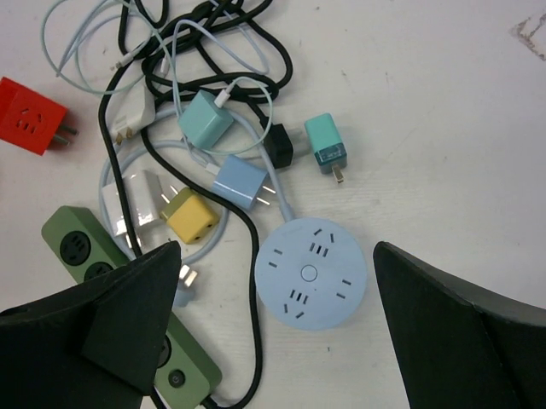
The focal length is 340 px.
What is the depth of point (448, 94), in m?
0.316
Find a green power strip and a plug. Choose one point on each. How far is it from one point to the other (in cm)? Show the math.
Green power strip: at (188, 375), depth: about 30.8 cm
Plug: at (327, 144), depth: about 29.3 cm
Offset across the image: about 24.5 cm
Depth offset = 30.8 - 29.3 = 1.5 cm
Distance = sqrt(offset across the image^2 + depth offset^2) = sqrt(24.5^2 + 1.5^2) = 24.5 cm
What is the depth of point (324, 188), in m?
0.330
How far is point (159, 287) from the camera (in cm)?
12.3
